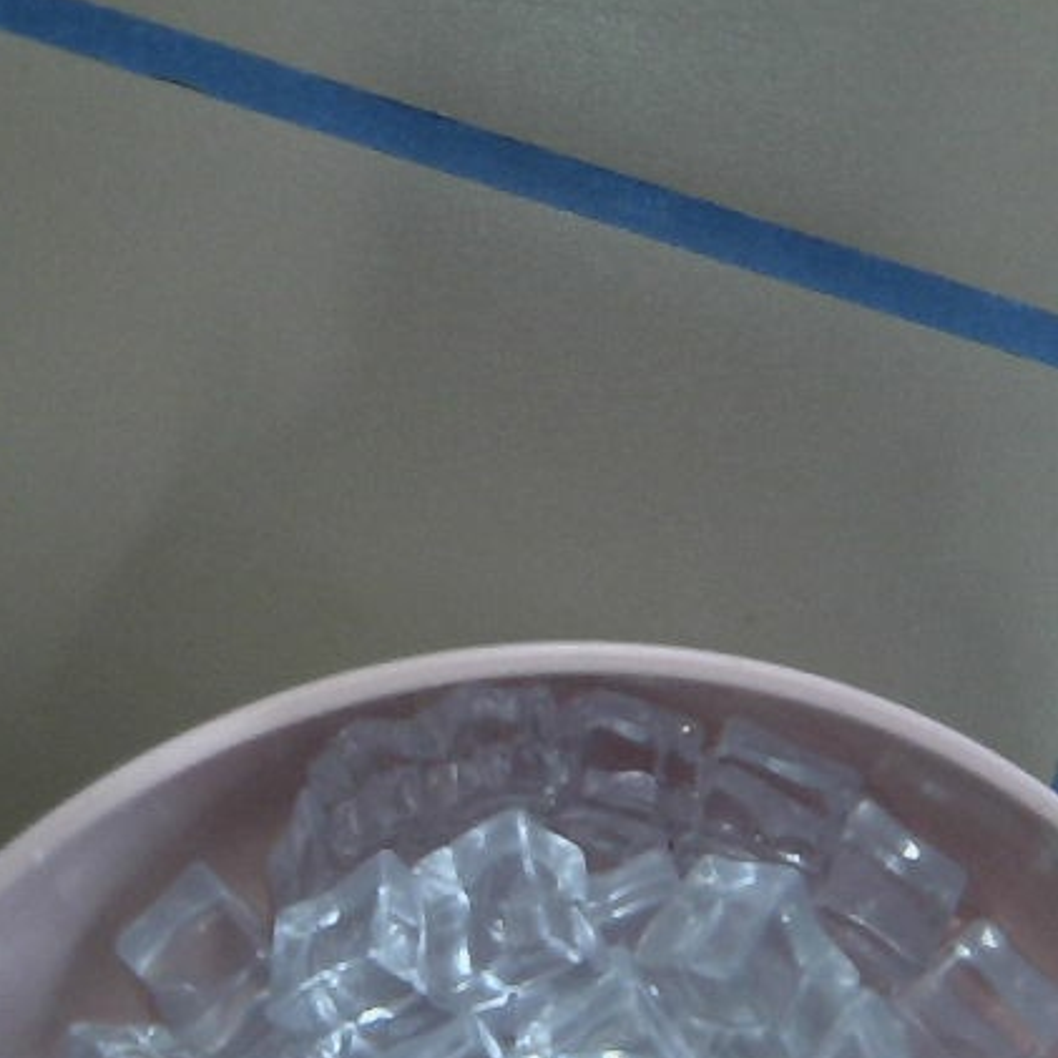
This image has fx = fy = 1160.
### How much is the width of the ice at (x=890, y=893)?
2.2 centimeters.

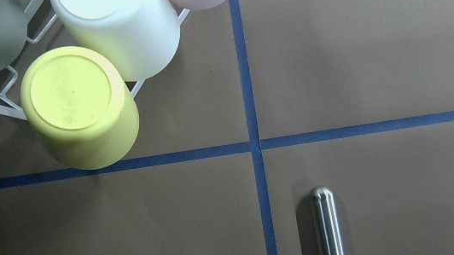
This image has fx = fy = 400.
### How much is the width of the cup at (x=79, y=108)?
5.7 centimeters.

